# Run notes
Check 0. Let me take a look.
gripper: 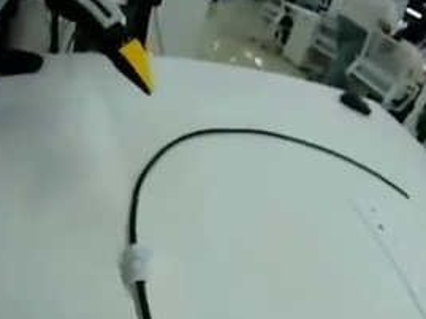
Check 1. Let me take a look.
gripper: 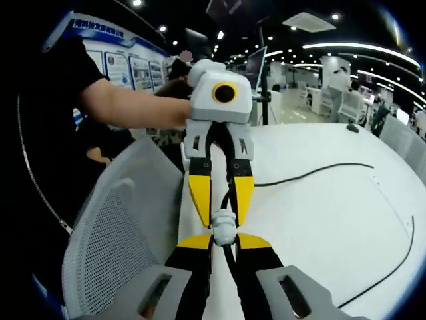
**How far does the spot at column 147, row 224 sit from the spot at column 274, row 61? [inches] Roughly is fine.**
~227 in

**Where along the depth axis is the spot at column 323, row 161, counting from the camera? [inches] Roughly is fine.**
14 in.

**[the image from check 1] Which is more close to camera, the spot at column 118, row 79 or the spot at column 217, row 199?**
The closer one is the spot at column 217, row 199.

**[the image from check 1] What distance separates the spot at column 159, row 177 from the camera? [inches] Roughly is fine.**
That's 12 in.

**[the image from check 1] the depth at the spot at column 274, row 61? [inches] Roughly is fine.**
It's about 151 in away.

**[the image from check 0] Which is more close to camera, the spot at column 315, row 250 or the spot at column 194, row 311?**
The spot at column 194, row 311 is closer.

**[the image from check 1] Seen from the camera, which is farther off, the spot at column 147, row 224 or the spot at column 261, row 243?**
Looks like the spot at column 147, row 224.

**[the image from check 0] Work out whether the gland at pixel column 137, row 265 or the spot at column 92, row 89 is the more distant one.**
The spot at column 92, row 89.

